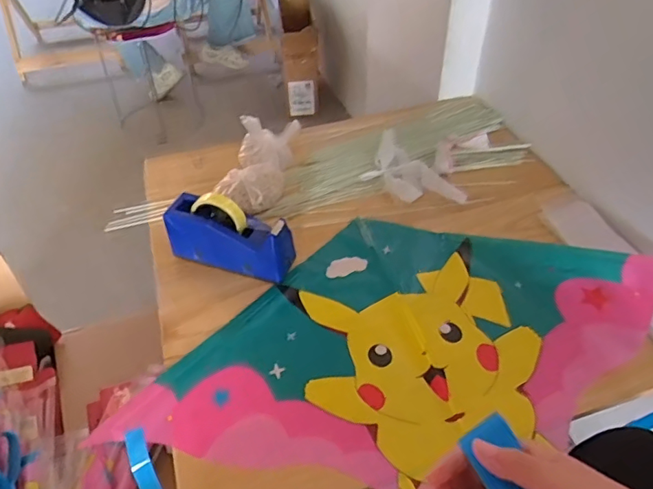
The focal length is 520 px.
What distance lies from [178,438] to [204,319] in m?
0.192

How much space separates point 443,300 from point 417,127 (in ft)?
1.784

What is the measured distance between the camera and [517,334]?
2.484 ft

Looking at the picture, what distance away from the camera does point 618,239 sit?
0.921 meters

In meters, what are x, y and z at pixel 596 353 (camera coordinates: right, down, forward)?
(0.392, 0.158, 0.747)

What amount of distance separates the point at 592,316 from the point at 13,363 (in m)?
1.034

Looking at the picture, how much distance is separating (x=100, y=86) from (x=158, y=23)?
1.724 ft

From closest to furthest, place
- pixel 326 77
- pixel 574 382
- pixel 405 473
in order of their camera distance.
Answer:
1. pixel 405 473
2. pixel 574 382
3. pixel 326 77

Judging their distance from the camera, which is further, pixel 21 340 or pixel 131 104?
pixel 131 104

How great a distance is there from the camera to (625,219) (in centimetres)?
90.2

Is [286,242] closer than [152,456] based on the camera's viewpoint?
No

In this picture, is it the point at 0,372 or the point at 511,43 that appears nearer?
the point at 0,372

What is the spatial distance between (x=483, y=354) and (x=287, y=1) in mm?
2068

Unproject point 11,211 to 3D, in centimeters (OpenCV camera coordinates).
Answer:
(-114.4, -12.1, 187.2)

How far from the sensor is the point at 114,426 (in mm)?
686

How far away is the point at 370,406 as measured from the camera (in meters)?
0.695

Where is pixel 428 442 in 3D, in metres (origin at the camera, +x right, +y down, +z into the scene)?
(0.129, 0.251, 0.652)

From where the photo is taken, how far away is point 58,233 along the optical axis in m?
1.752

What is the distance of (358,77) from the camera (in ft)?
7.071

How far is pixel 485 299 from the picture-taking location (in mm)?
824

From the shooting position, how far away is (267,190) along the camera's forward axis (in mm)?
996

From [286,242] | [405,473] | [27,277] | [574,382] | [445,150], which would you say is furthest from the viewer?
[27,277]

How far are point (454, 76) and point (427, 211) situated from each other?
21.18 inches
